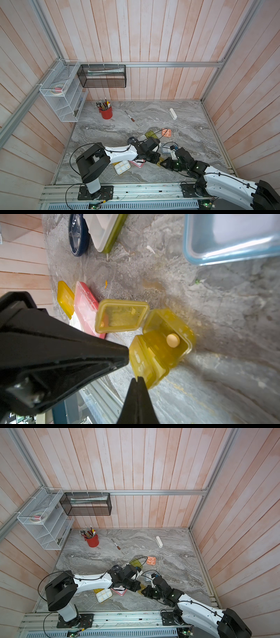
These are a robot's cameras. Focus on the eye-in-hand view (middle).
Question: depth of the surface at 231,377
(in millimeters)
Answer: Approximately 84 mm.

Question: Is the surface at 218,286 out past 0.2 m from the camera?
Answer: nope

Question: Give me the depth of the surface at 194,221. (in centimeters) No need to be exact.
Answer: I'd estimate 7 cm.

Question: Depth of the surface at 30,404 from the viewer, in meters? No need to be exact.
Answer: I'd estimate 0.08 m.

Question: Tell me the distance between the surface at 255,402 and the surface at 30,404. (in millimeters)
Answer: ~151 mm

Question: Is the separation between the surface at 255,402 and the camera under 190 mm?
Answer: yep

